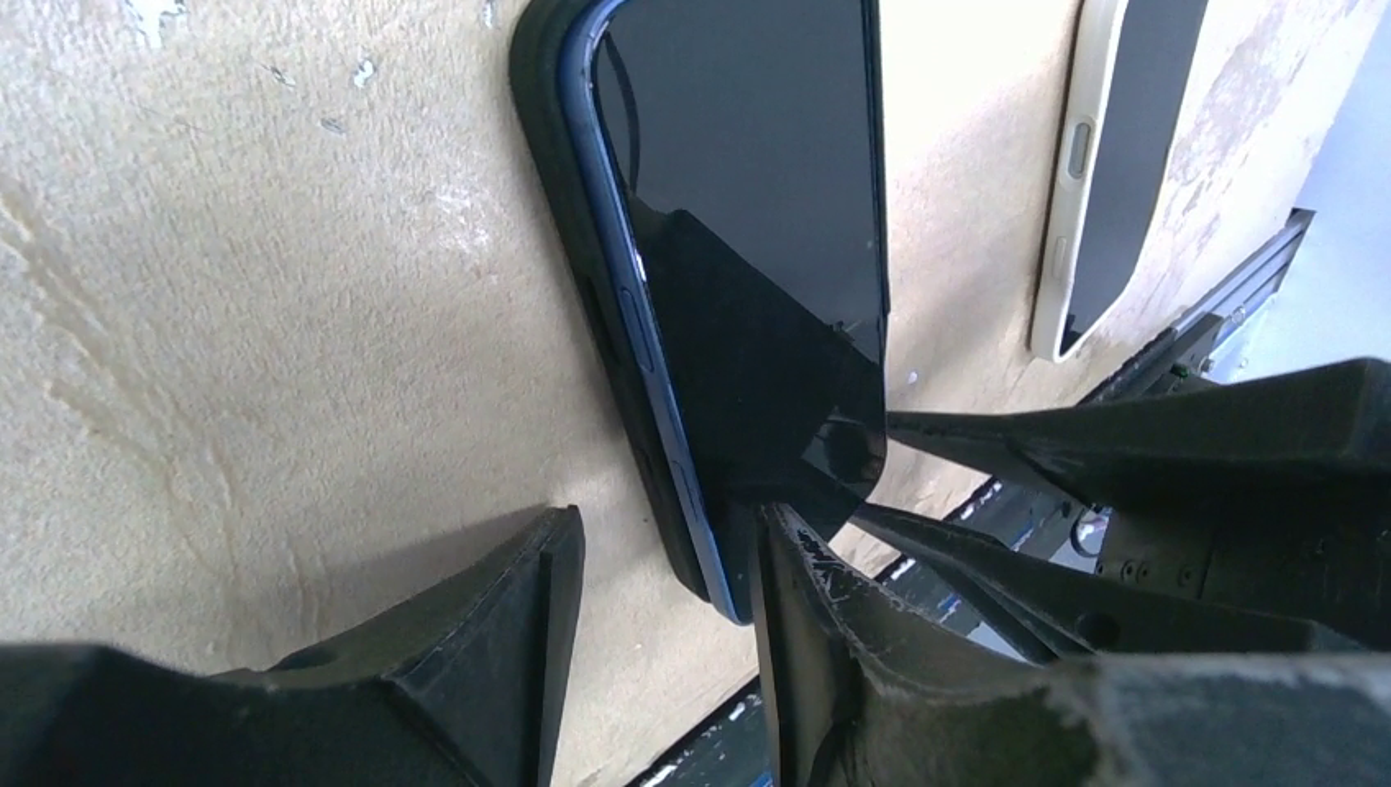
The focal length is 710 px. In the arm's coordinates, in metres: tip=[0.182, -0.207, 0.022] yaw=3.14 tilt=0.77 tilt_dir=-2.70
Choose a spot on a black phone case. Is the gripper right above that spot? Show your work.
Black phone case: at (538, 102)
Spot straight below the gripper: (618, 479)
Error right in the image ~ -0.015 m
Error up in the image ~ 0.082 m
Image right, in the arm's axes = (cos(yaw), sin(yaw)) = (cos(3.14), sin(3.14)) = (-1.000, 0.002)
Image up, in the arm's axes = (-sin(yaw), cos(yaw)) = (-0.002, -1.000)
Move = error right * image right + error up * image up = -0.015 * (-1.000, 0.002) + 0.082 * (-0.002, -1.000) = (0.015, -0.082) m
New position = tip + move = (0.182, -0.207) + (0.015, -0.082) = (0.197, -0.289) m
Distance to move = sqrt(0.015**2 + (-0.082)**2) = 0.083 m
Lined up (within 0.02 m)? 0.083 >= 0.02, so no
